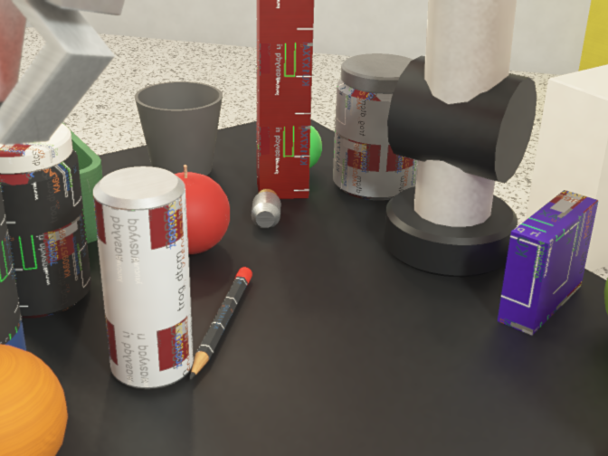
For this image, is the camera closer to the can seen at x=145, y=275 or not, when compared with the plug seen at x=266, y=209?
yes
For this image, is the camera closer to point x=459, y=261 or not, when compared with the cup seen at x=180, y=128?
yes
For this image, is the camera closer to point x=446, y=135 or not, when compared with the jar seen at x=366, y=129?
yes
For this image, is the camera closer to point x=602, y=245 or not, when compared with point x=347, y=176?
no
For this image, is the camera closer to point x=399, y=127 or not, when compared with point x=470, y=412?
no
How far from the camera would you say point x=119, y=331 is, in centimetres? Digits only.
52
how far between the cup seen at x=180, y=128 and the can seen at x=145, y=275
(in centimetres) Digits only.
31
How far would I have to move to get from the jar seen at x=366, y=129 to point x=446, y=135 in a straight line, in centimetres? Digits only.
13
